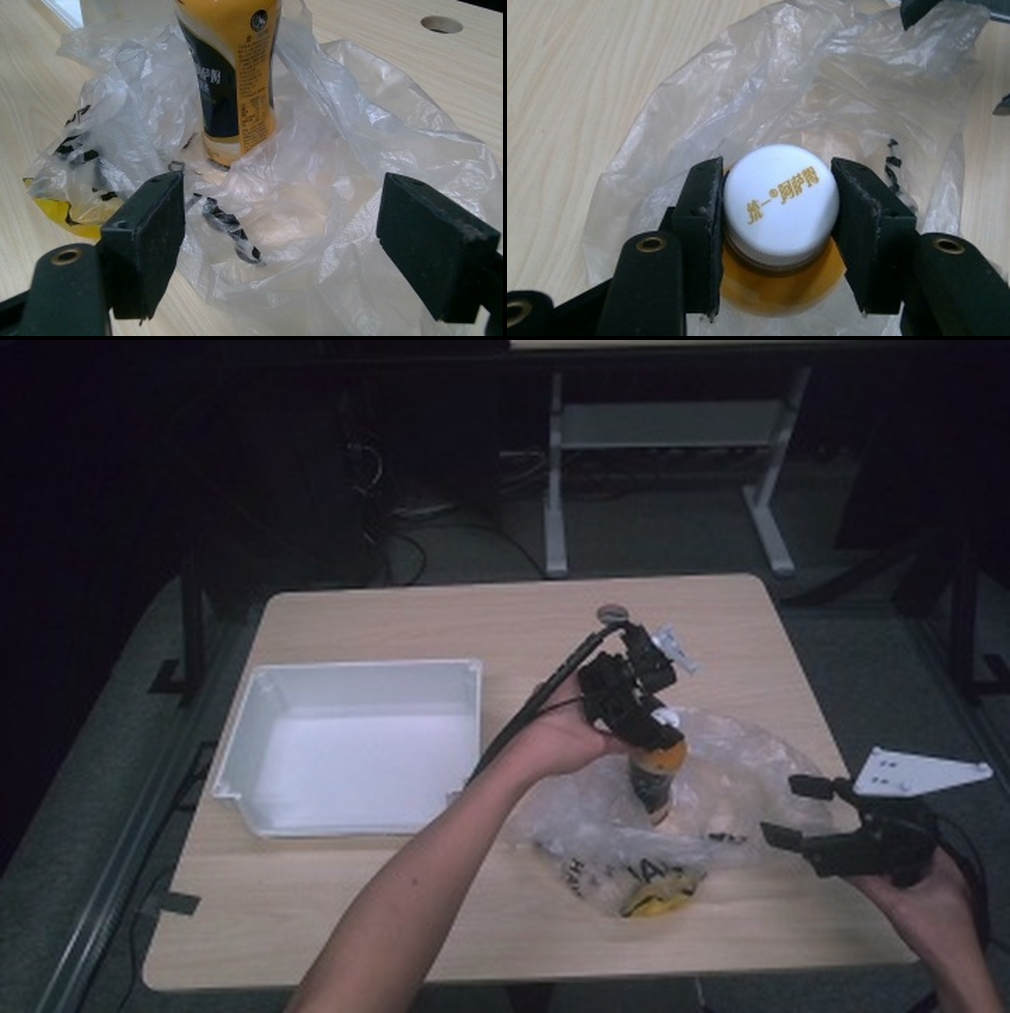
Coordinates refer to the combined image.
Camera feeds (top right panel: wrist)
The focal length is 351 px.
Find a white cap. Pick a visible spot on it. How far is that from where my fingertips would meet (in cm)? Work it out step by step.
Where the fingertips would meet: at (777, 188), depth: about 11.4 cm
White cap: at (777, 203), depth: about 9.2 cm
Ahead = object depth - fingertip depth = 9.2 - 11.4 = -2.2 cm
Right of the fingertips: about -0.2 cm
Down from the fingertips: about 0.2 cm
Straight-line distance = sqrt(ahead^2 + right^2 + down^2) = sqrt((-2.2)^2 + (-0.2)^2 + 0.2^2) = 2.2 cm
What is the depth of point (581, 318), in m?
0.067
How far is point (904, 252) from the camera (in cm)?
7.6
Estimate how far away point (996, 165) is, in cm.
26.7
